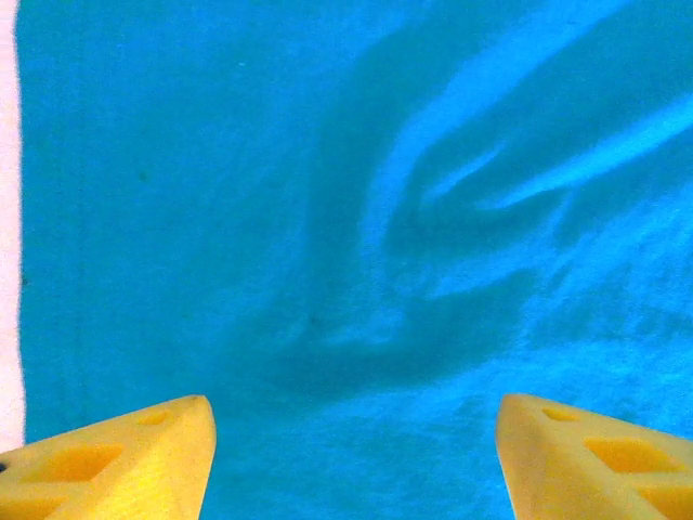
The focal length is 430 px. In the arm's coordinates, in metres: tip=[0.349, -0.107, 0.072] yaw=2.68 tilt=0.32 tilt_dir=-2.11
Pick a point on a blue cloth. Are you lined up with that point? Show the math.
Blue cloth: pixel (352, 221)
Spot straight below the gripper: (349, 343)
Error right in the picture ≈ 0.002 m
Error up in the picture ≈ 0.040 m
Picture right, in the arm's axes = (cos(yaw), sin(yaw)) = (cos(2.68), sin(2.68)) = (-0.895, 0.445)
Picture up, in the arm's axes = (-sin(yaw), cos(yaw)) = (-0.445, -0.895)
Move = error right * picture right + error up * picture up = 0.002 * (-0.895, 0.445) + 0.040 * (-0.445, -0.895) = (-0.020, -0.035) m
Target = tip + move = (0.349, -0.107) + (-0.020, -0.035) = (0.329, -0.142) m
Distance to move = sqrt((-0.020)^2 + (-0.035)^2) = 0.040 m
Lined up (within 0.02 m)? 0.040 >= 0.02, so no
